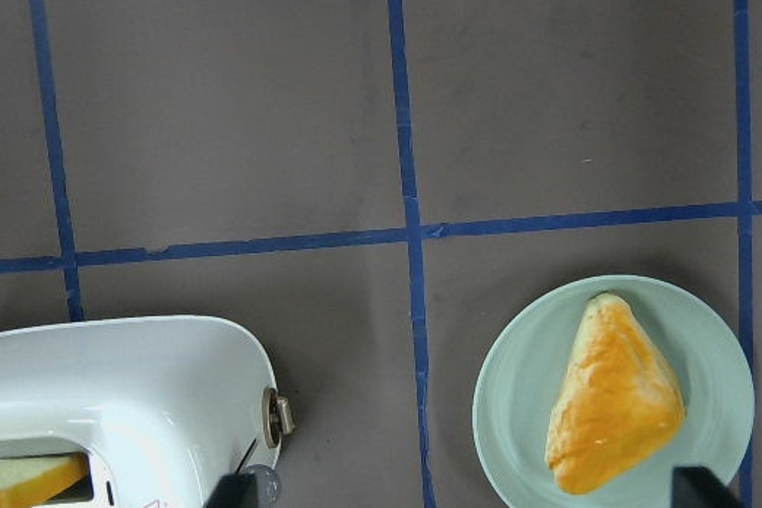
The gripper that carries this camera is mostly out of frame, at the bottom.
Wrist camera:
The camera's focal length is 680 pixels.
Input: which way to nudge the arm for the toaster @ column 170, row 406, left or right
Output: left
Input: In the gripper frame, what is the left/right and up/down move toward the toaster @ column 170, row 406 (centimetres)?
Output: 13.5 to the left / 4.4 down
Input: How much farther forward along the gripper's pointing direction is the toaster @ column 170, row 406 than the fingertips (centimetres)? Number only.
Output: 18.2
